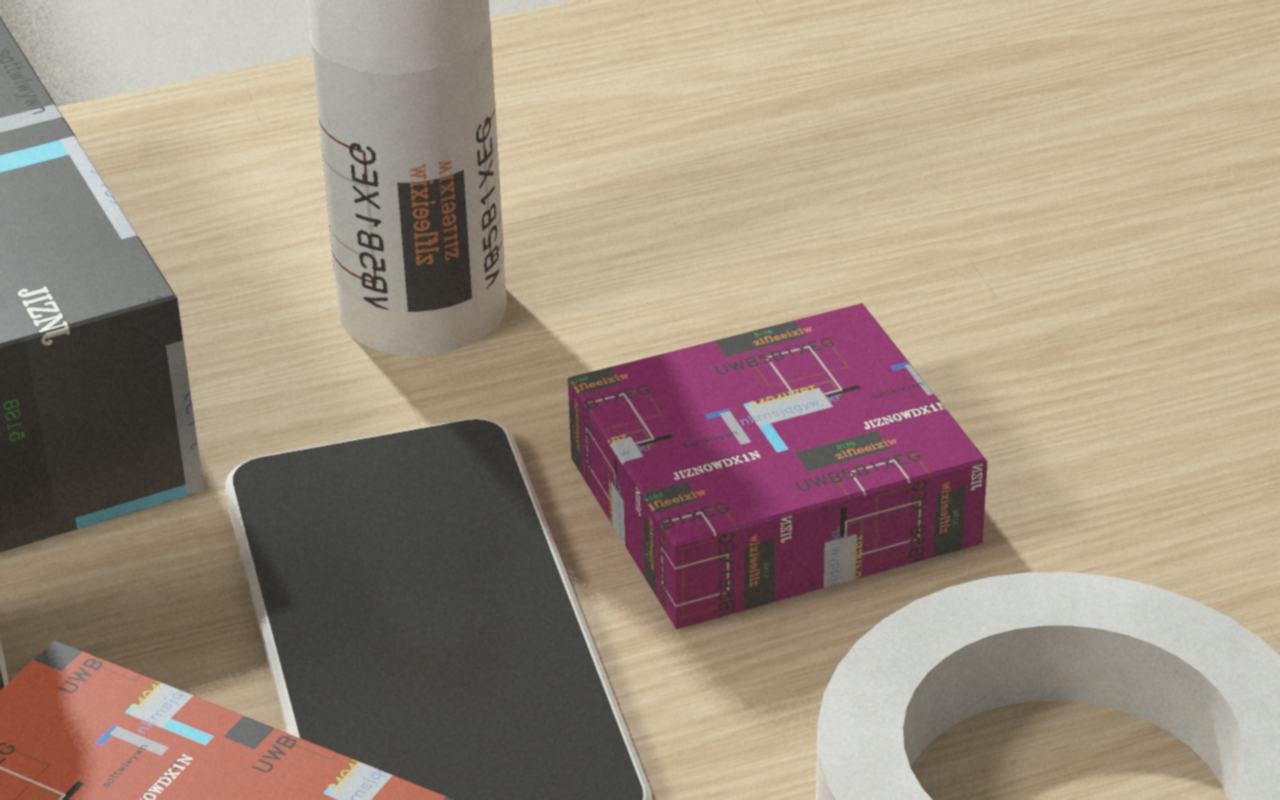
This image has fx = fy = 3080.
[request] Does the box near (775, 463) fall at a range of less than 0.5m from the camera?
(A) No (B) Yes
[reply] A
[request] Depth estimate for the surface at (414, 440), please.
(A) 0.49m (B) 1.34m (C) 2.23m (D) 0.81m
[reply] D
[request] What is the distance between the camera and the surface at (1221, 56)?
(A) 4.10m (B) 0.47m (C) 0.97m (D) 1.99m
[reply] C
